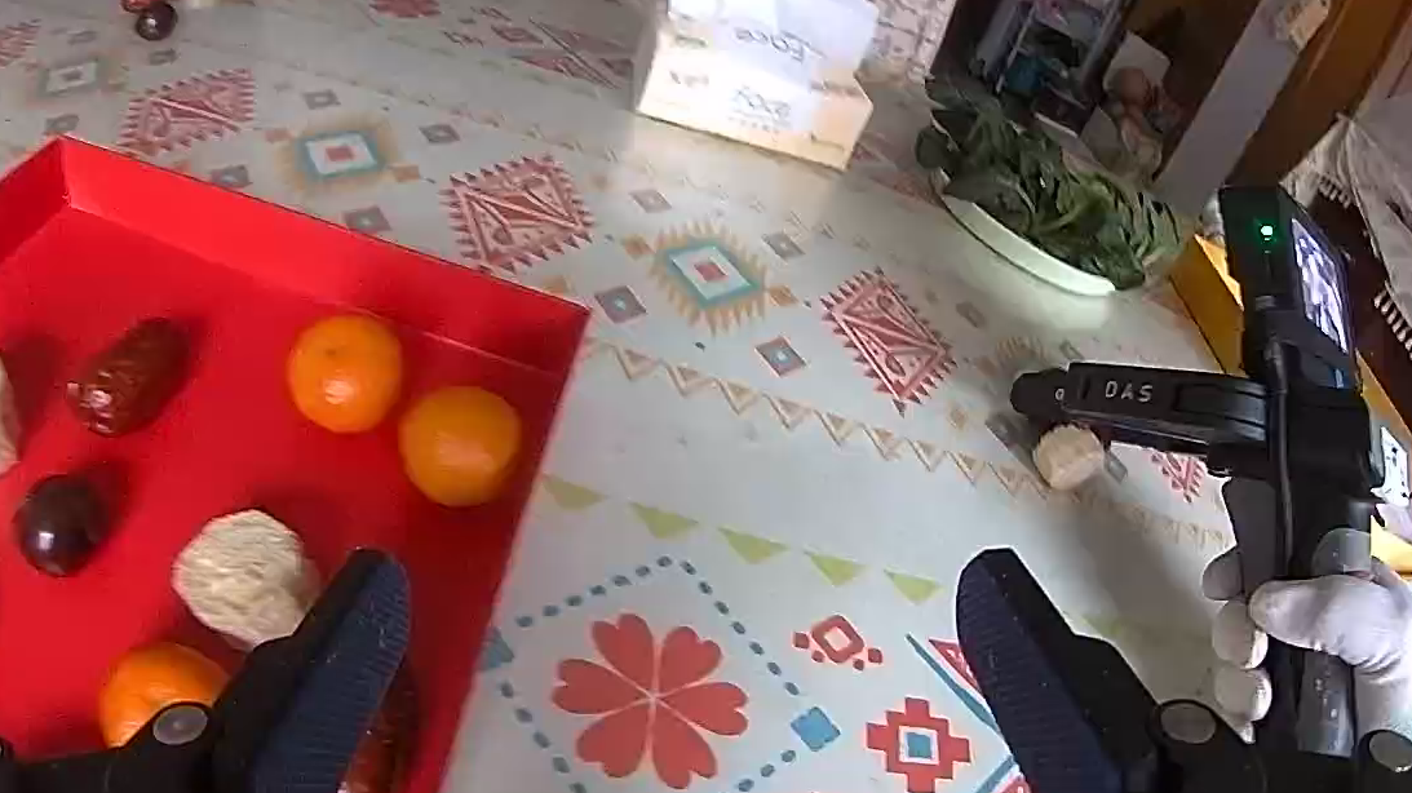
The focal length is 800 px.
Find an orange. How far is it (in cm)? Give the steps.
Location: (461, 439)
Edge pixels: (400, 453), (520, 439)
Size in pixels = sqrt((520 - 400)**2 + (453 - 439)**2) = 121 px
Physical size ~ 3.4 cm
Depth = focal length * physical size / size in pixels = 800 * 3.4 / 121 = 22.5 cm
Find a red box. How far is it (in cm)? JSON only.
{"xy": [88, 242], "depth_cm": 24.4}
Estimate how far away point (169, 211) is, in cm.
25.0
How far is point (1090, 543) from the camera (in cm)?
30.7
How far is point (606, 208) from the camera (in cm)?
37.7
